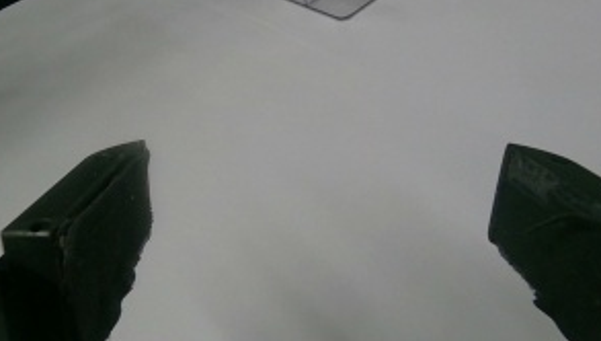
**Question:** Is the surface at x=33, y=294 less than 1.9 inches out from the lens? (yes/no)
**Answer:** no

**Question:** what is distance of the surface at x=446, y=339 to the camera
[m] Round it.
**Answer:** ~0.19 meters

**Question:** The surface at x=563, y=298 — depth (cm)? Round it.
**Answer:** ~8 centimeters

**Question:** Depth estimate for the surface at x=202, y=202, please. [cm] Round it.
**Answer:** ~26 centimeters

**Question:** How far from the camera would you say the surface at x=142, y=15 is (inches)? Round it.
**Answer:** ~16 inches

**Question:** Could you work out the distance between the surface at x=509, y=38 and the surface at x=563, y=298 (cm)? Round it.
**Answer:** ~27 centimeters

